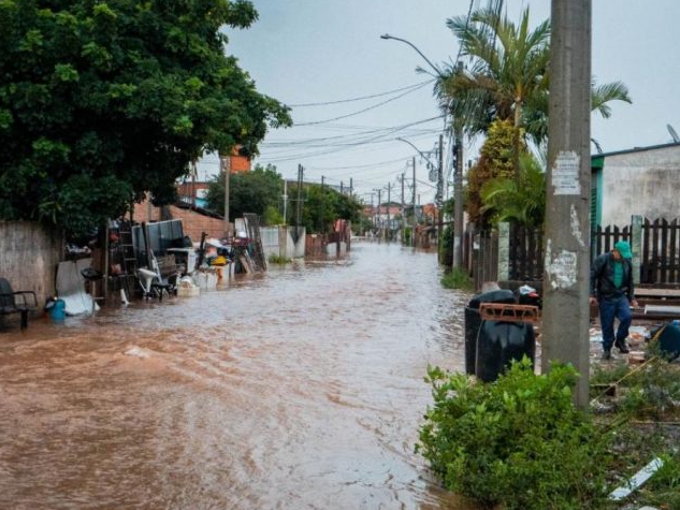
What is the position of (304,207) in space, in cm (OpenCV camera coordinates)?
(-314, -420, 7032)

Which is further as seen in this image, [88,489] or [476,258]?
[476,258]

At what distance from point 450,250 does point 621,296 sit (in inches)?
1010

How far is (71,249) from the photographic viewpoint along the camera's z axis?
64.0 ft

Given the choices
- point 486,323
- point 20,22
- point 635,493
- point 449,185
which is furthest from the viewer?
point 449,185

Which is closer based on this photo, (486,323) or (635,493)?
(635,493)

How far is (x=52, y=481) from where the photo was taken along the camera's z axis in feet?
20.2

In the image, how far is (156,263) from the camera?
21852mm

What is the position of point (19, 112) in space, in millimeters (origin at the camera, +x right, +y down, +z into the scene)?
(-6155, -2749, 15399)

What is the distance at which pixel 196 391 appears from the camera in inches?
378

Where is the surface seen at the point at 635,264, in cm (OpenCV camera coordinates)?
(629, 21, 1664)

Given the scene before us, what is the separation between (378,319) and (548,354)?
443 inches

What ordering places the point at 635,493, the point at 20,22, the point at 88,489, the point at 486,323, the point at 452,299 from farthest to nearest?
the point at 452,299, the point at 20,22, the point at 486,323, the point at 88,489, the point at 635,493

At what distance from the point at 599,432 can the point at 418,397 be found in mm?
3915

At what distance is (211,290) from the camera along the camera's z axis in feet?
79.0

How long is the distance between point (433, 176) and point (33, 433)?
50.7m

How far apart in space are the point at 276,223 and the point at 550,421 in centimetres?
4803

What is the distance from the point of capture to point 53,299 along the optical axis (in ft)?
54.8

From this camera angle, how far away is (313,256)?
55.5 m

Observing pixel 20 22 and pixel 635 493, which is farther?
pixel 20 22

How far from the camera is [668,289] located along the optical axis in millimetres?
16328

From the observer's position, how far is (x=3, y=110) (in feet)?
50.2

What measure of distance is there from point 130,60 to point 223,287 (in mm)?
10428
